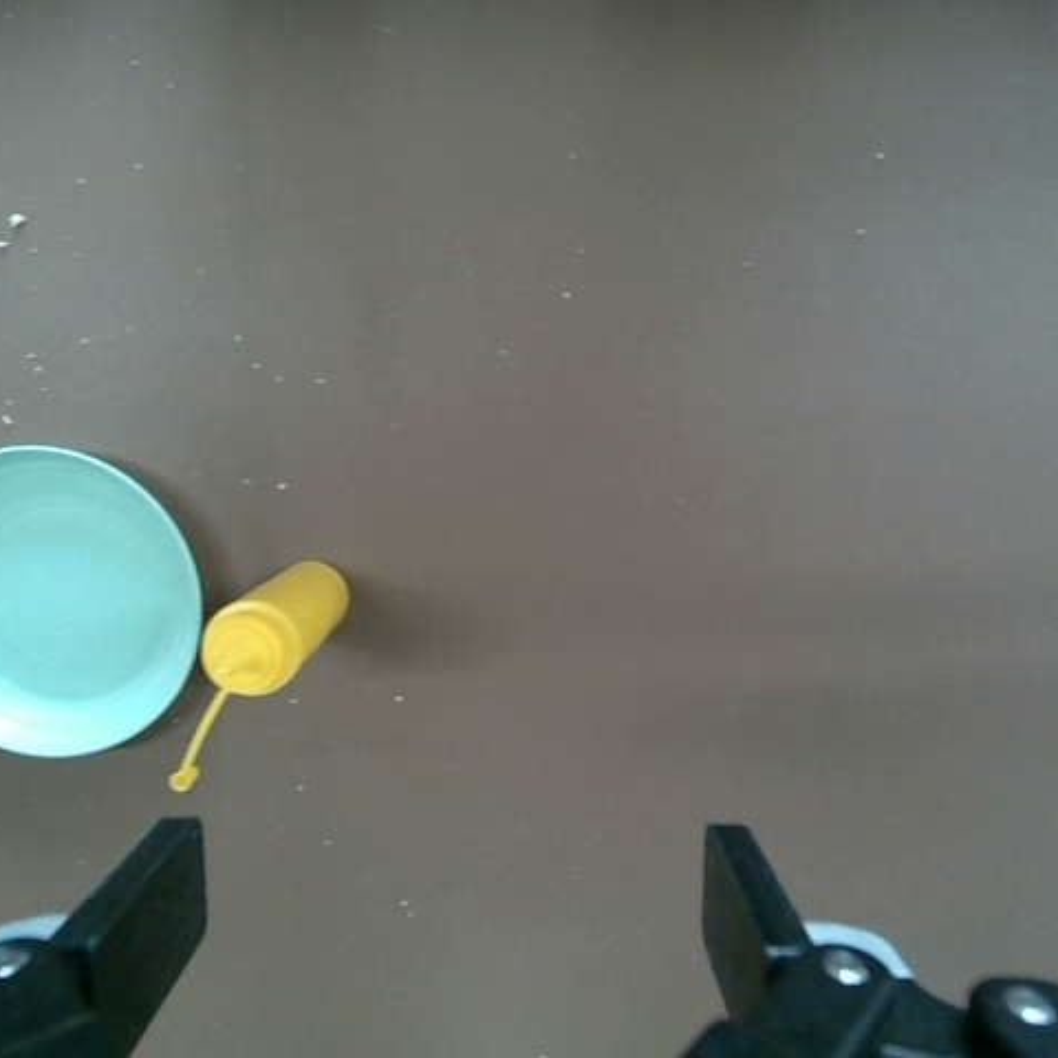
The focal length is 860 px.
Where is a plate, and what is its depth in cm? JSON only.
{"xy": [40, 583], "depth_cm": 54.7}
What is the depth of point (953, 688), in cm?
56.2
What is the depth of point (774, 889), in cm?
12.3
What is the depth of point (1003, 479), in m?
0.544
